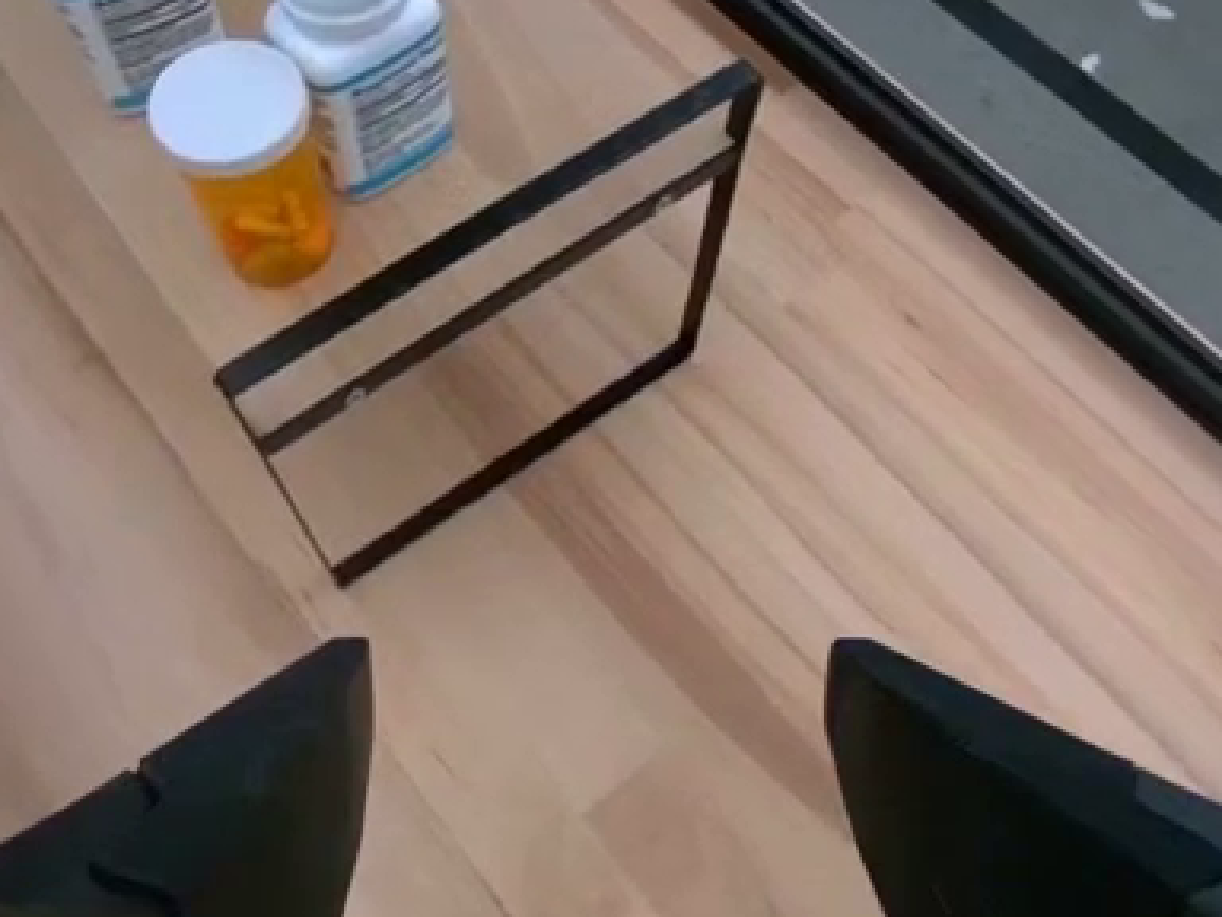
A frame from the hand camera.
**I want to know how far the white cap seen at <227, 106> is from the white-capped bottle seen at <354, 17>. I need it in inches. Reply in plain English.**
The distance separating the white cap seen at <227, 106> and the white-capped bottle seen at <354, 17> is roughly 1.7in.

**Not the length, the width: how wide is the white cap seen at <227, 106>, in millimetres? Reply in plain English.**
The white cap seen at <227, 106> is approximately 45mm in width.

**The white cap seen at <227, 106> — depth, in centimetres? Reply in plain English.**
The camera sees the white cap seen at <227, 106> at a depth of 29.4cm.

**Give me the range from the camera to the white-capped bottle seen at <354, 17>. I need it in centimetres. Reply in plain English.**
The white-capped bottle seen at <354, 17> appears at a camera distance of 29.3cm.

